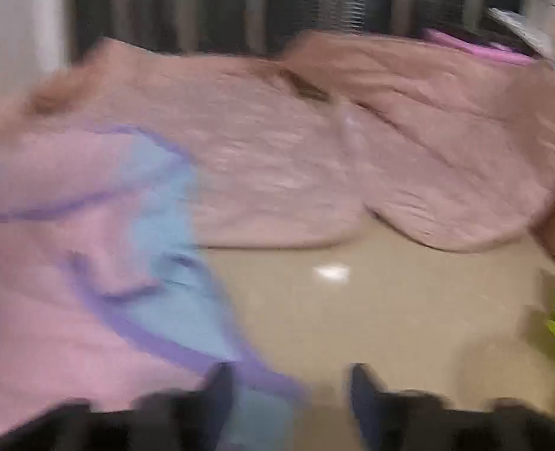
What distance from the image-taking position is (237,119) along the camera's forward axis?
589mm

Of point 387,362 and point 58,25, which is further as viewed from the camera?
point 58,25

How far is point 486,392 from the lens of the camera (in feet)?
0.720

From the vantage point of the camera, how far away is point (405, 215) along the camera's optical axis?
373 millimetres

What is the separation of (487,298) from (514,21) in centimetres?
56.8

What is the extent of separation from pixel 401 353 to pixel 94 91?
0.691 m

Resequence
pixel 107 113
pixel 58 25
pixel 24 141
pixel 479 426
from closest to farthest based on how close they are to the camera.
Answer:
1. pixel 479 426
2. pixel 24 141
3. pixel 107 113
4. pixel 58 25

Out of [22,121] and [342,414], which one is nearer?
[342,414]

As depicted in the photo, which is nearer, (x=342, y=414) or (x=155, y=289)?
(x=342, y=414)

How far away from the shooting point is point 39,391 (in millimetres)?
209

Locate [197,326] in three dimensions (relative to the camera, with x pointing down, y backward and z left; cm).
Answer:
(5.9, -25.6, 4.8)

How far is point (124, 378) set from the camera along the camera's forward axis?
0.738ft

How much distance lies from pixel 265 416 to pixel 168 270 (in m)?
0.132

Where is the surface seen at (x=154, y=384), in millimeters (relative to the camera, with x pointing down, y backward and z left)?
(85, -223, 67)

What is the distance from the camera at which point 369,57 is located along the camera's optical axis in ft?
1.970

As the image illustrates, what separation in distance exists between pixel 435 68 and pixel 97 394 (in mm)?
550

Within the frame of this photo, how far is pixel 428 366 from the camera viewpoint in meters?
0.239

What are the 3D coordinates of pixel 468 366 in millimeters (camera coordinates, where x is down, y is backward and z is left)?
(82, -238, -114)

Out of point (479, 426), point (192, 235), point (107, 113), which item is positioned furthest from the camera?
point (107, 113)

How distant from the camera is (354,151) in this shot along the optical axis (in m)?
0.472

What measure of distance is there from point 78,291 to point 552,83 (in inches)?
16.66

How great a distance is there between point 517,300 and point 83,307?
0.307m

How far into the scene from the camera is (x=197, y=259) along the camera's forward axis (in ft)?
1.026
